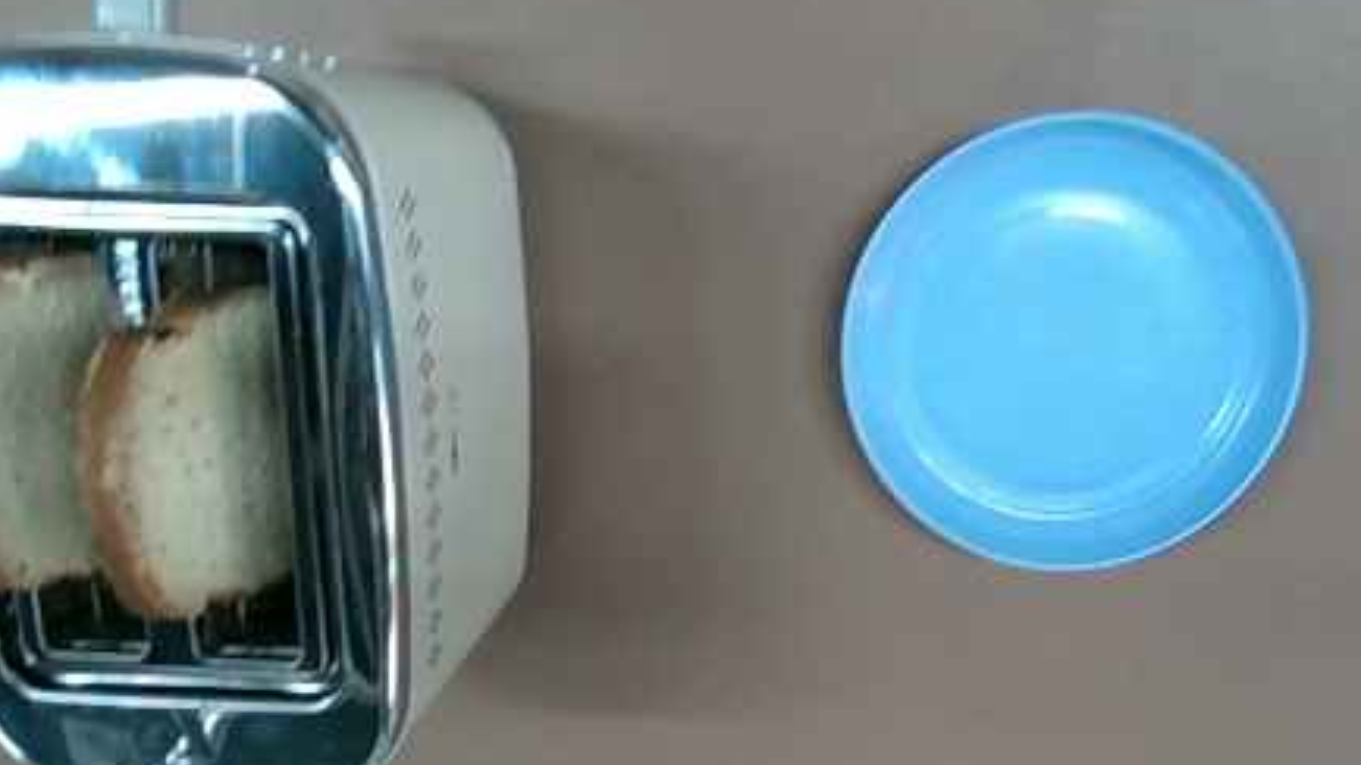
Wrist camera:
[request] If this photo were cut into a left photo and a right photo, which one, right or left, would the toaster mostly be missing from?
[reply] right
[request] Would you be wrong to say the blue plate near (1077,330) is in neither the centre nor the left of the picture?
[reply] no
